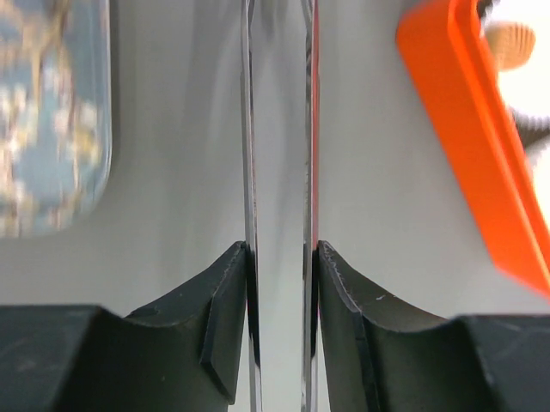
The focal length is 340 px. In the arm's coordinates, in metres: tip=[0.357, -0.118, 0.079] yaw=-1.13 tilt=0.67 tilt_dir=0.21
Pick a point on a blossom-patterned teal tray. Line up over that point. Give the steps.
Blossom-patterned teal tray: pixel (56, 139)
Going straight down, the gripper lands at: (264, 215)
Offset right in the image ~ -0.112 m
Offset up in the image ~ 0.048 m
Image right, in the arm's axes = (cos(yaw), sin(yaw)) = (cos(-1.13), sin(-1.13)) = (0.427, -0.904)
Image up, in the arm's axes = (-sin(yaw), cos(yaw)) = (0.904, 0.427)
Move = offset right * image right + offset up * image up = -0.112 * (0.427, -0.904) + 0.048 * (0.904, 0.427) = (-0.004, 0.122) m
Target = tip + move = (0.357, -0.118) + (-0.004, 0.122) = (0.353, 0.004) m
Length of the move = sqrt((-0.004)**2 + 0.122**2) = 0.122 m
Lined up to begin with (within 0.02 m)? 0.122 >= 0.02, so no
